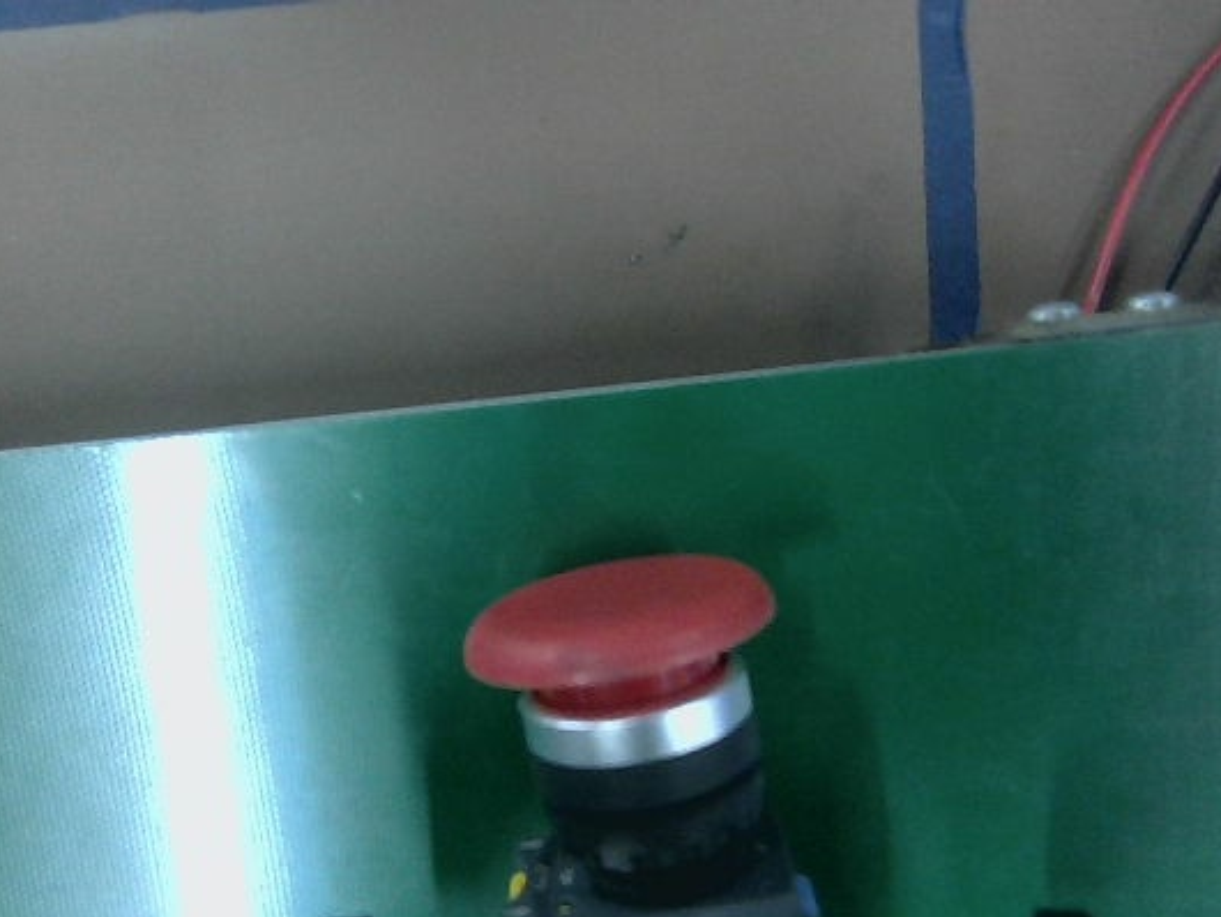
- the red button z-depth: 5.2 inches
- physical length of the red button: 1.6 inches
